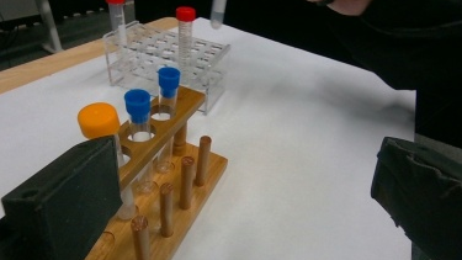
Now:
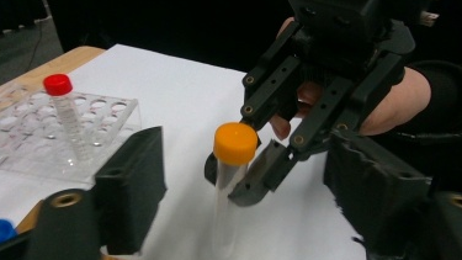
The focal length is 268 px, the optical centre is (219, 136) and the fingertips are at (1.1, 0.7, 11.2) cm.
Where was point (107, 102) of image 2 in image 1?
[206, 45]
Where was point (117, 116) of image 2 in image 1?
[215, 54]
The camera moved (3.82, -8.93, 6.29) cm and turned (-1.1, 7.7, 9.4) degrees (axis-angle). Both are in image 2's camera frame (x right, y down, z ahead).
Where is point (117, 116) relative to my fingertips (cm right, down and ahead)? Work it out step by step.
Same point in image 1: (215, 54)
Lens distortion: small
Corrected for the turn = (215, 54) rotated by (1.1, -7.7, -9.4) degrees = (165, 52)
Shift in y = 52 - 116 = -64 px
Pixels from centre = 52 - 136 = -84 px
Depth = (focal length * move down - pixels from centre * move ahead) / shift = (268 * (-8.93) - (-84) * 6.29) / (-64) = (-2393.24 - (-528.36)) / (-64) = -1864.88 / (-64) = 29.1 cm
Right of the camera = (x - centre x) * depth / focal length = (117 - 219) * 29.1 / 268 = -11.1 cm
Down from the camera = (y - centre y) * depth / focal length = (116 - 136) * 29.1 / 268 = -2.2 cm
Offset = (right, down, depth) - fingertips = (-11.1, -2.2, 29.1) - (1.1, 0.7, 11.2) = (-12.2, -2.9, 17.9) cm
Would the fingertips close on that exact spot? no
